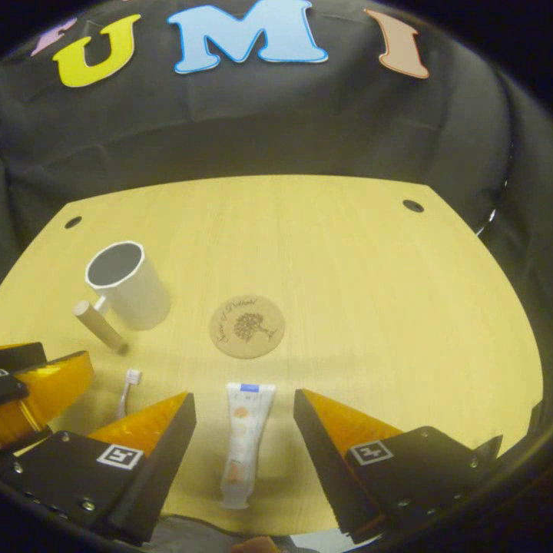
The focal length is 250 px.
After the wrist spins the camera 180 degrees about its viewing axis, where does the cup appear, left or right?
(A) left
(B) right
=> (B) right
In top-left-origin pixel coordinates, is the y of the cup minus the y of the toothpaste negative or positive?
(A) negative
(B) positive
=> (A) negative
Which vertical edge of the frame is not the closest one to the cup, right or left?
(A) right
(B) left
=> (A) right
